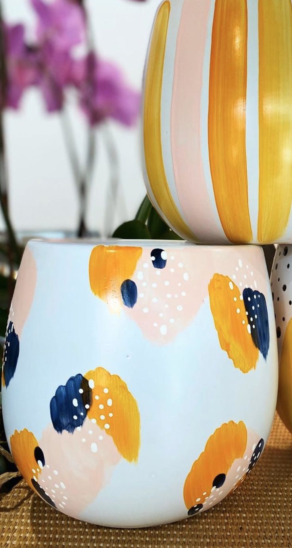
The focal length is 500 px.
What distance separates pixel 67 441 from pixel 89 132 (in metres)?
0.70

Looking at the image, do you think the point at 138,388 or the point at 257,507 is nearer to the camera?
the point at 138,388

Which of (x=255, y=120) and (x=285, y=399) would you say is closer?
(x=255, y=120)

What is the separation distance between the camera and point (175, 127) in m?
0.34

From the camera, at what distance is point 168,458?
1.01ft

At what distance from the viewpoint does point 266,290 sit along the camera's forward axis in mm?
363

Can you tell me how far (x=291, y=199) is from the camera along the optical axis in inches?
13.2

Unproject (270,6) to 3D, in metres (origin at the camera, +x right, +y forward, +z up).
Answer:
(0.08, 0.32, 0.17)

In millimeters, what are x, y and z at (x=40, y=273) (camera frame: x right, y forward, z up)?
(-68, 326, 0)

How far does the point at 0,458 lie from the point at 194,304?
0.22 m

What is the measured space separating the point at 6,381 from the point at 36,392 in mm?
38

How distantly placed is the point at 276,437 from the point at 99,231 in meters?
0.60

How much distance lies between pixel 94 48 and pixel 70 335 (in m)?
0.75

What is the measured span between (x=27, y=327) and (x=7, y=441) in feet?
0.36

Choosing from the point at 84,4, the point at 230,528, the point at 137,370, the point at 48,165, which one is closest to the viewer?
the point at 137,370

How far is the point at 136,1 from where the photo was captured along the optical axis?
88cm

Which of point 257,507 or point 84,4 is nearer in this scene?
point 257,507

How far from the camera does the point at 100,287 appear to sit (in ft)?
1.00

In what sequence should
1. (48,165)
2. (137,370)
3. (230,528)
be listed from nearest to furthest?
(137,370)
(230,528)
(48,165)

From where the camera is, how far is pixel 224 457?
0.33 meters

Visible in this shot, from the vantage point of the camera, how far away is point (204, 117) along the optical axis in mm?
327

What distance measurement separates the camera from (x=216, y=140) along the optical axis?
1.07ft

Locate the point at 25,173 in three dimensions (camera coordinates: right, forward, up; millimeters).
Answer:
(-234, 978, 196)
